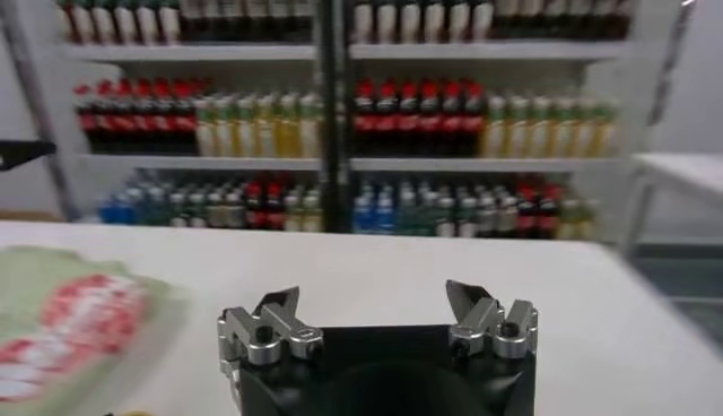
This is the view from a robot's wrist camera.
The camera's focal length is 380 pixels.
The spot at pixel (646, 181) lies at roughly 1047mm from the camera.
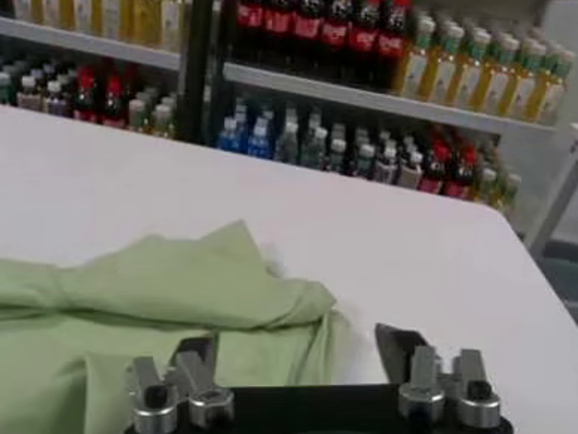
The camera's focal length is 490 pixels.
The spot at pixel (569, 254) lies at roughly 2174mm from the camera.
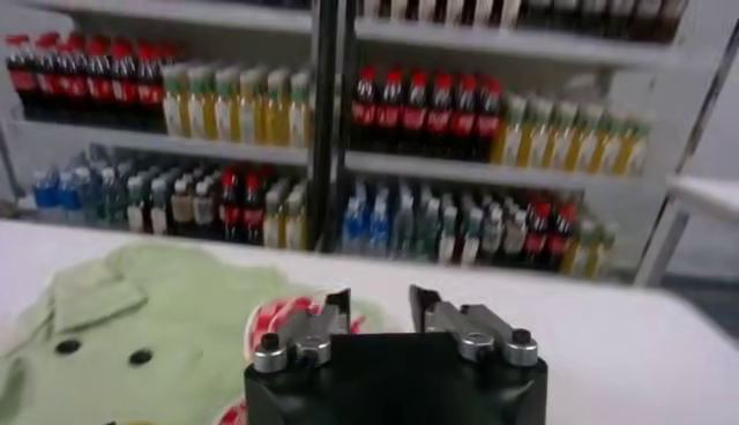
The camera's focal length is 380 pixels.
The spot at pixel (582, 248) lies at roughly 1183mm from the camera.
